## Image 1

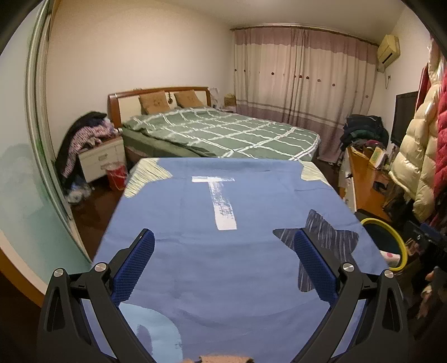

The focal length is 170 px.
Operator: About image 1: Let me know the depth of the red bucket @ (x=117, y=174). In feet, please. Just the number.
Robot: 5.4
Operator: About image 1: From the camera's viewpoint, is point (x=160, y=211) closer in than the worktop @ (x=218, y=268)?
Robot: No.
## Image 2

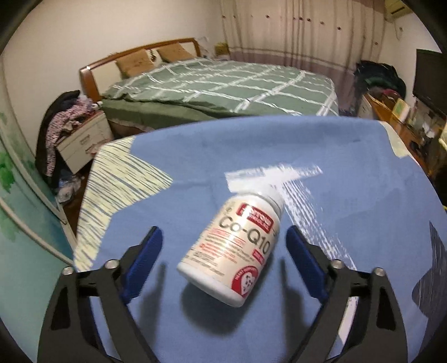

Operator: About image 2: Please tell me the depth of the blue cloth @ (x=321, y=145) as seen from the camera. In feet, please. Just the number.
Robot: 0.7
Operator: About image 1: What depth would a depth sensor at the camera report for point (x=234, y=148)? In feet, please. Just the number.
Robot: 4.1
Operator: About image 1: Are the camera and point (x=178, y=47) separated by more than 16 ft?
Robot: No.
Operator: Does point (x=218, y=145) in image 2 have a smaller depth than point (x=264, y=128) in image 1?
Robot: Yes.
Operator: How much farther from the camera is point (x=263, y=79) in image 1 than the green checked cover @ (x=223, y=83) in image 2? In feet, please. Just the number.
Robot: 5.9
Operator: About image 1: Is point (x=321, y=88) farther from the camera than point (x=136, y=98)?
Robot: Yes.
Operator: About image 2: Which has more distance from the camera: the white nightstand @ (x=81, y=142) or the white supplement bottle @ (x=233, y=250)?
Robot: white nightstand
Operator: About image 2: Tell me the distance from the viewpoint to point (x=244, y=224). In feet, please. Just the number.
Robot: 0.3
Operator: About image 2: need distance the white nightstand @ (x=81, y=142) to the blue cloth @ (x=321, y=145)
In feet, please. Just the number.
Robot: 5.8
